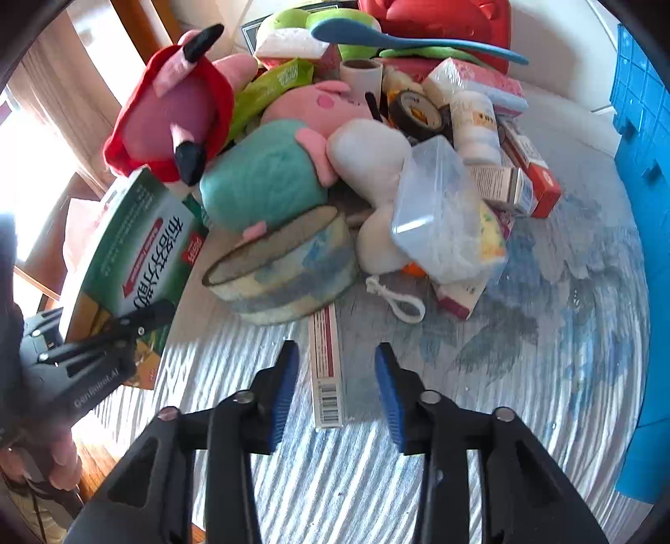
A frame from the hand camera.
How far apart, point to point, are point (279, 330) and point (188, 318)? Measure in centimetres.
approx 10.8 centimetres
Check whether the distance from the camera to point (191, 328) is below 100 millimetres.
No.
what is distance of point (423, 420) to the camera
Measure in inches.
2.7 inches or so.
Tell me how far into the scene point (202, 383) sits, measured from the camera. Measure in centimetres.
20.4 centimetres.
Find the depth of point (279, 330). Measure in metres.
Looks like 0.213 metres.
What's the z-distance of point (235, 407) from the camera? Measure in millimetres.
Somewhere near 70 millimetres.
